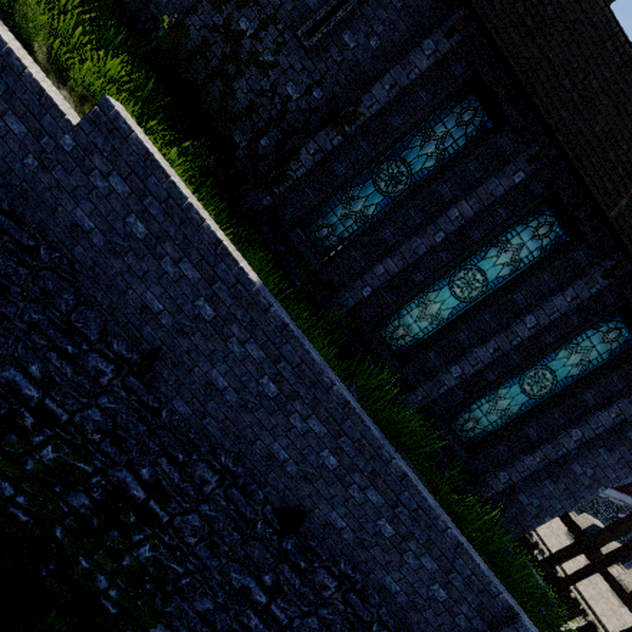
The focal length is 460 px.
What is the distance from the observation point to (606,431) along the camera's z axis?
1175cm

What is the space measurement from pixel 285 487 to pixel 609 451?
9105mm

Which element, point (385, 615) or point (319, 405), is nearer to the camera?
point (319, 405)

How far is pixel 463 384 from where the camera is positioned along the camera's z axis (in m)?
11.4

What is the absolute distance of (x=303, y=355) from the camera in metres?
6.78

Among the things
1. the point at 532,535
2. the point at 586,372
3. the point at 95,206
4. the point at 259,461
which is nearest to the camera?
the point at 95,206

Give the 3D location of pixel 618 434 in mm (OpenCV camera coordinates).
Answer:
(7394, 2980, 11761)

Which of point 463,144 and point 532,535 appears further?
point 532,535

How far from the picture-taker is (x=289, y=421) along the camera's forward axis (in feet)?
22.8

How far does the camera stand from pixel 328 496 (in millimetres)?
7170

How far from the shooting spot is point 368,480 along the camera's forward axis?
7112 mm

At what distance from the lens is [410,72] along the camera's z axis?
1003cm

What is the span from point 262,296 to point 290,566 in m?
4.52

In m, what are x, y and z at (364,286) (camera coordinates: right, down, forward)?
(1.06, -0.63, 10.76)

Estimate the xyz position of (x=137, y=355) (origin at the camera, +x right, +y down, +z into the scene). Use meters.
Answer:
(-2.73, 0.62, 6.77)

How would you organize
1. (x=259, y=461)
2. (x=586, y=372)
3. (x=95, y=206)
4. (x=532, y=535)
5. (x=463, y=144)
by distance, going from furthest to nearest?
(x=532, y=535), (x=586, y=372), (x=463, y=144), (x=259, y=461), (x=95, y=206)

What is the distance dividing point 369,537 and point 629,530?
11.5 meters

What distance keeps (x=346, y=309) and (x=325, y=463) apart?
14.9ft

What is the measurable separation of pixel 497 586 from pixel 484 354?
5.10 metres

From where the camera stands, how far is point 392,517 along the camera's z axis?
722 centimetres

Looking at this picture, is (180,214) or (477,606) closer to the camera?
(180,214)

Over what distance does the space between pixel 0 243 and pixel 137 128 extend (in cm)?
258

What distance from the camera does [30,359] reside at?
6547mm
